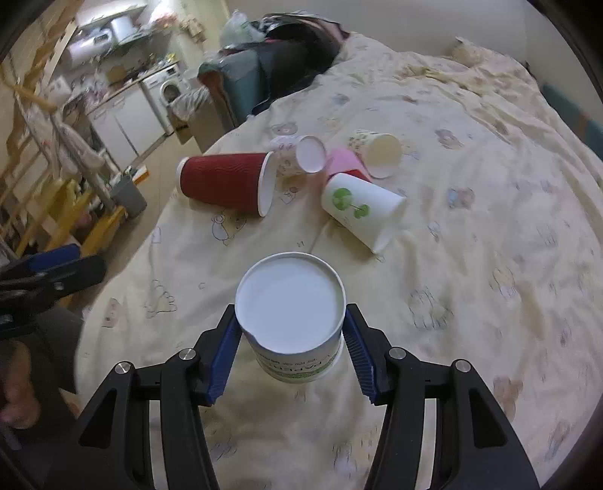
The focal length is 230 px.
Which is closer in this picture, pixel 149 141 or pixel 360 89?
pixel 360 89

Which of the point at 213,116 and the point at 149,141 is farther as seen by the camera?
the point at 149,141

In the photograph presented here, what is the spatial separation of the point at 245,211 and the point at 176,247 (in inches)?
4.32

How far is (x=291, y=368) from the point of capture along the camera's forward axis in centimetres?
10.7

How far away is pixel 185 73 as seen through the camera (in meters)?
0.70

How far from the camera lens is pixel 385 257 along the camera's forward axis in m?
0.25

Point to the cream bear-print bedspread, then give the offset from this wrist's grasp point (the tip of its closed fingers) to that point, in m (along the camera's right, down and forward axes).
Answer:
(490, 225), offset (0.266, -0.070, 0.098)

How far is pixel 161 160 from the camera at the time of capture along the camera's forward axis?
1.80 metres

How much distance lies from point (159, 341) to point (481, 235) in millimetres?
409

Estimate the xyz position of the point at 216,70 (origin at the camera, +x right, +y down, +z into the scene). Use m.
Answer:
(-0.171, -0.409, 0.388)

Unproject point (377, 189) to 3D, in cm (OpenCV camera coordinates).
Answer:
(9.0, -6.5, 22.8)

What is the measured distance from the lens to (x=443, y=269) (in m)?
0.22

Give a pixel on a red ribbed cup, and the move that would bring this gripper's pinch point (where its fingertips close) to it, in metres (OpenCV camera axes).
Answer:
[225,185], offset (-0.083, -0.117, 0.142)

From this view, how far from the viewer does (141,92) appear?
5.442 ft

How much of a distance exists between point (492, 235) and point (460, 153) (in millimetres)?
190

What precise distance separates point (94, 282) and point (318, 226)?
24.8 centimetres

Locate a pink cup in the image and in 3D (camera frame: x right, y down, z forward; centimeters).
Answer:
(345,161), at (6.8, -11.3, 27.5)

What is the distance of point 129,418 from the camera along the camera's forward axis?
4.2 cm

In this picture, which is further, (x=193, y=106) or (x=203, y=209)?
(x=193, y=106)

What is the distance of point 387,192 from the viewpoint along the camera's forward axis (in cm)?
22.1
